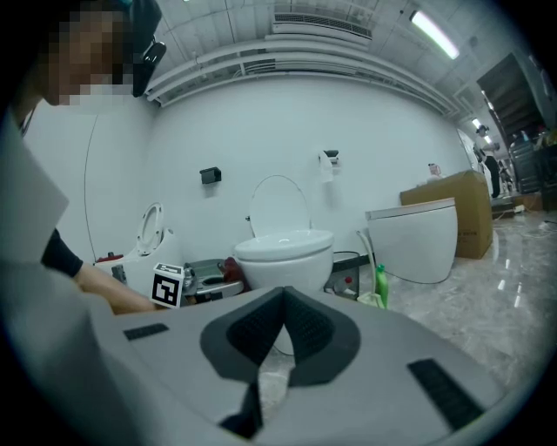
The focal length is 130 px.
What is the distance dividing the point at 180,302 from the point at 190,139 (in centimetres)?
173.1

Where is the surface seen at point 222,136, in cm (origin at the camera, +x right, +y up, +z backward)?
(-65.8, 91.8, -118.5)

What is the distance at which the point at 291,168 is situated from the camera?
3.861ft

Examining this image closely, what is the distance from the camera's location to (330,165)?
1.052 metres

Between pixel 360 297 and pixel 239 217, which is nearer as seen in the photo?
pixel 360 297

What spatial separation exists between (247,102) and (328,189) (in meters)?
1.412

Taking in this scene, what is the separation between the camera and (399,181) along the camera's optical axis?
1.203 m

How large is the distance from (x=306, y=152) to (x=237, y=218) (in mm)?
919

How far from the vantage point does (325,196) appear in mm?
1169

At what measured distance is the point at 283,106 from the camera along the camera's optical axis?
1220 mm

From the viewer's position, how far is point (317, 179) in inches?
46.32

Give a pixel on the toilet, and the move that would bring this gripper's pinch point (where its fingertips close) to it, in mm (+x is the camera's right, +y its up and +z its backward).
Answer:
(282,248), offset (4, -2, -161)

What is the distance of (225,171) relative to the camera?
3.819ft

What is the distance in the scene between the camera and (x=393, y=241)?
0.746 metres

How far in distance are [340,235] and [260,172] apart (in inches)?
37.11

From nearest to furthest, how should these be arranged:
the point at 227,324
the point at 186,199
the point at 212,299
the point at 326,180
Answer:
the point at 227,324, the point at 212,299, the point at 326,180, the point at 186,199

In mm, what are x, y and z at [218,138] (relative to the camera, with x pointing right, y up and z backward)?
(-706, 902, -1183)

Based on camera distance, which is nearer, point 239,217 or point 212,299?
point 212,299
